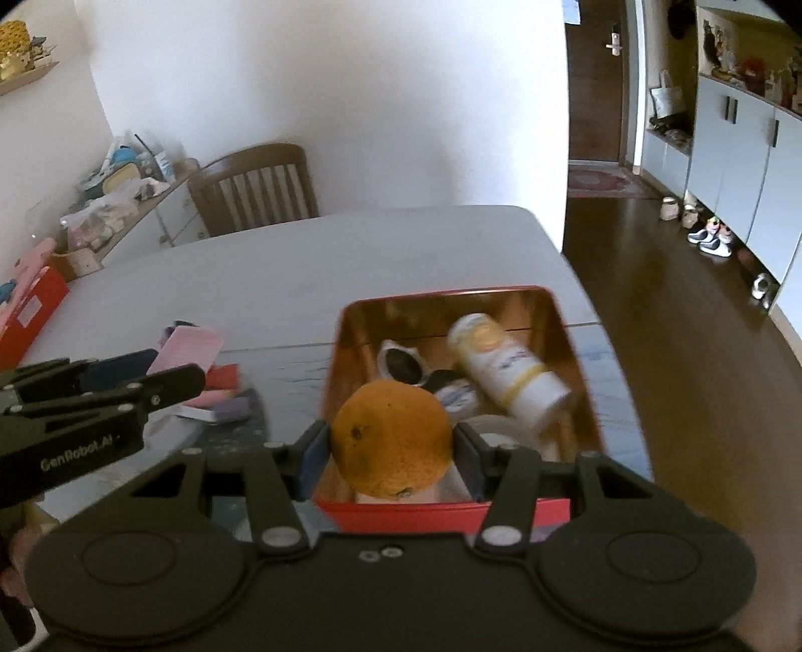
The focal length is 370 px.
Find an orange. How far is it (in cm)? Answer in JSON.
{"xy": [394, 439], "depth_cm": 11.8}
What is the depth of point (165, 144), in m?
1.02
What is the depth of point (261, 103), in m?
0.95
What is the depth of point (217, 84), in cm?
88.5
